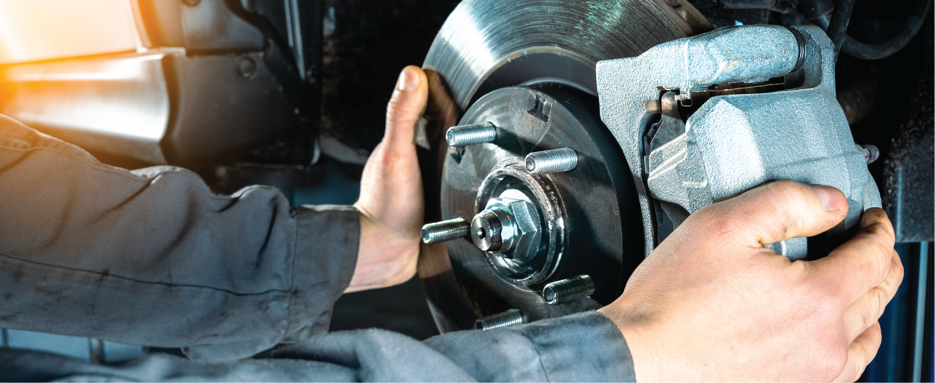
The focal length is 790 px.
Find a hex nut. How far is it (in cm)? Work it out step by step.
Location: (523, 227)
Edges: (512, 189), (527, 259)
Size in the image = √((527 − 512)² + (259 − 189)²) = 72 px
Real size ≈ 4.5 cm
Distance from the camera = focal length × real size ÷ size in the image = 790 × 4.5 ÷ 72 = 49.4 cm
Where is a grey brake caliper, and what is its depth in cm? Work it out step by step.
Location: (732, 124)
Edges: (600, 109), (853, 141)
Size in the image = √((853 − 600)² + (141 − 109)²) = 255 px
Real size ≈ 12.8 cm
Distance from the camera = focal length × real size ÷ size in the image = 790 × 12.8 ÷ 255 = 39.7 cm
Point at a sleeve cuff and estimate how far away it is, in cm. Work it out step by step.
Location: (321, 266)
Edges: (302, 339), (336, 205)
Size in the image = √((336 − 302)² + (339 − 205)²) = 138 px
Real size ≈ 11.0 cm
Distance from the camera = focal length × real size ÷ size in the image = 790 × 11.0 ÷ 138 = 63.0 cm
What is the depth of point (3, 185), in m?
0.515
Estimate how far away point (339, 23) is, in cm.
76.5
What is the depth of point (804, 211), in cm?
37.4
